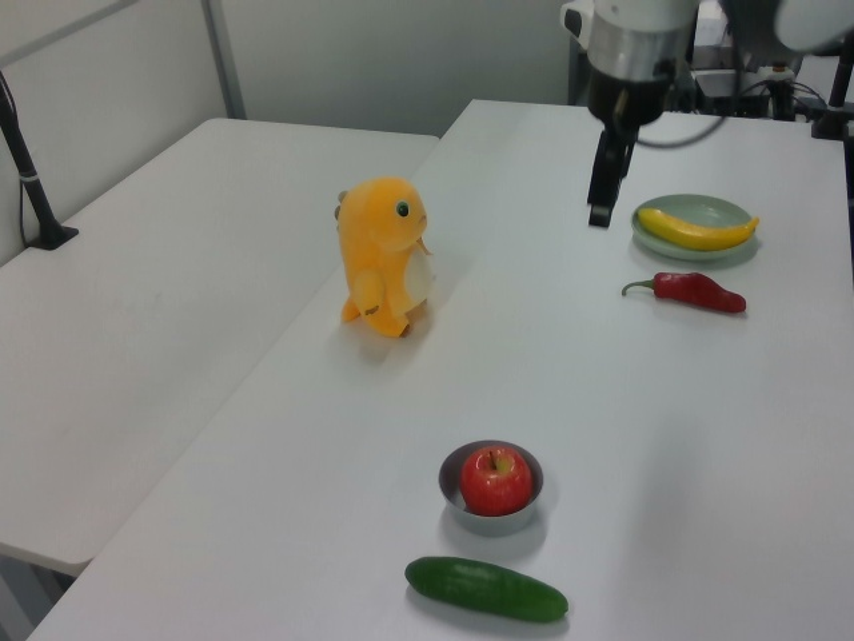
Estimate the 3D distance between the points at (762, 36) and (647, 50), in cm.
10.7
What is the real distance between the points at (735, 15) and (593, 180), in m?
0.20
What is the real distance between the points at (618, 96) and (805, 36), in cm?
17.8
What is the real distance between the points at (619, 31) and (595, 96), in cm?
8.0
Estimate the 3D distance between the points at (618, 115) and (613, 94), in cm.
2.2
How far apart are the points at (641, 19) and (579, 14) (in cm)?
8.7
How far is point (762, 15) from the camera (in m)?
0.61
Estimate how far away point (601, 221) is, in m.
0.84
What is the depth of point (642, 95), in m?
0.75
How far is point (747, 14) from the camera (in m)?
0.62
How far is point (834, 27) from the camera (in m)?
0.61
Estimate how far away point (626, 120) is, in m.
0.77
